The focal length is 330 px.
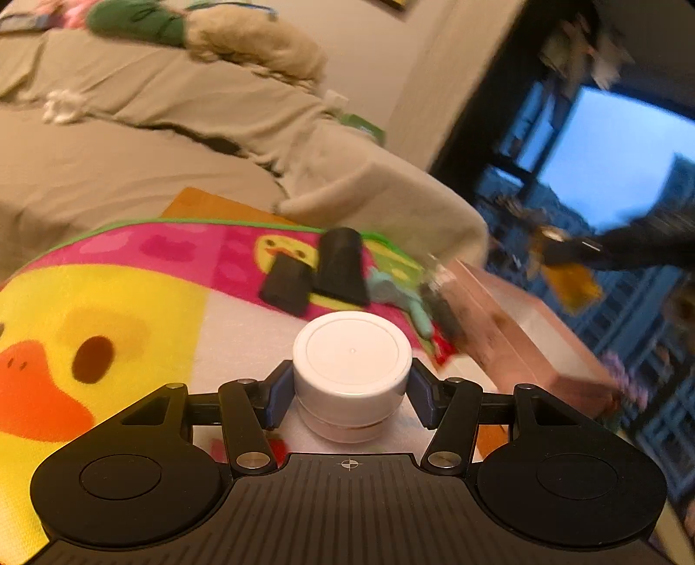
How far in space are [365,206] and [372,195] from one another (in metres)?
0.019

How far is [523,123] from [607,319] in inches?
71.07

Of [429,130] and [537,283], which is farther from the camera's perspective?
[537,283]

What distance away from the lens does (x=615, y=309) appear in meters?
1.693

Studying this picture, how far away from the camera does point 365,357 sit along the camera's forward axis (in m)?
0.133

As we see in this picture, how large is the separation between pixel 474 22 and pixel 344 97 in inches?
22.34

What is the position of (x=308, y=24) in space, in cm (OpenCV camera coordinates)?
(-14.4, -94.8, 88.4)

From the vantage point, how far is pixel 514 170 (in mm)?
2506

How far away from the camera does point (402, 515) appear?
0.149 feet

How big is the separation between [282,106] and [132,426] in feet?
3.209

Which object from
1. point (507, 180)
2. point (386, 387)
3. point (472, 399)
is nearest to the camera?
point (472, 399)

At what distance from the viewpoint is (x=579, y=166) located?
2.026 metres

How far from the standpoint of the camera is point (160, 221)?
10.10 inches

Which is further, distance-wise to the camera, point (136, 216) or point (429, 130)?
point (429, 130)

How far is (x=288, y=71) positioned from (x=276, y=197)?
17.98 inches

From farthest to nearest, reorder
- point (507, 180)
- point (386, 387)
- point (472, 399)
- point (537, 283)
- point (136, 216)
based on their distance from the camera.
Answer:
point (507, 180)
point (537, 283)
point (136, 216)
point (386, 387)
point (472, 399)

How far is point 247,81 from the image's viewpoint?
0.782m

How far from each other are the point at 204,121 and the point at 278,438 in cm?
93.4

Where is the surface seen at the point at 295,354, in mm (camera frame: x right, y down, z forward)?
(-22, 28, 131)

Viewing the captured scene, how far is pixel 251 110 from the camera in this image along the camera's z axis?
0.821 metres

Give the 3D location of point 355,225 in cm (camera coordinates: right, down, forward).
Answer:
(1.0, -8.8, 46.3)

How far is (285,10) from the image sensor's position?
83.0 centimetres

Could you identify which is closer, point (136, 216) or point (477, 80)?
point (136, 216)
